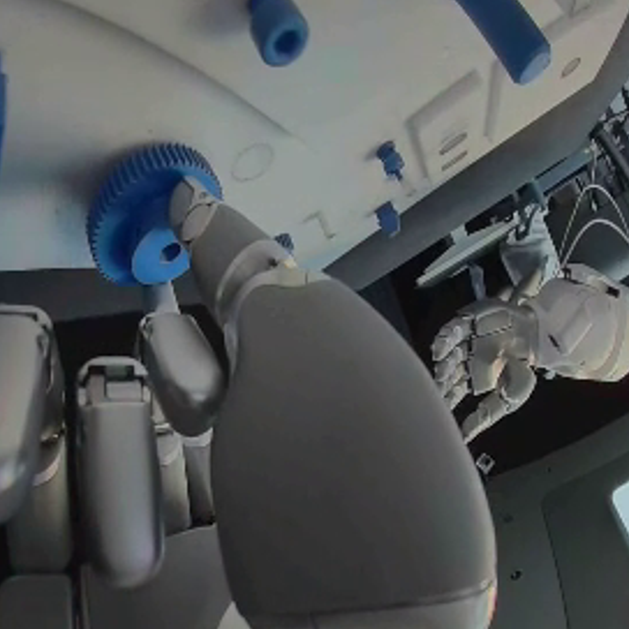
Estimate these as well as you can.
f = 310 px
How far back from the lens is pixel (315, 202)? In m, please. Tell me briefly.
Along the camera's viewing axis, pixel (315, 202) is 0.233 meters out.

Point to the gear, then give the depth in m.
(137, 209), 0.115 meters

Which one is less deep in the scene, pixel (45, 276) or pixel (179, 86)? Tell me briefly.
Out of pixel (45, 276) and pixel (179, 86), closest to the camera is pixel (179, 86).

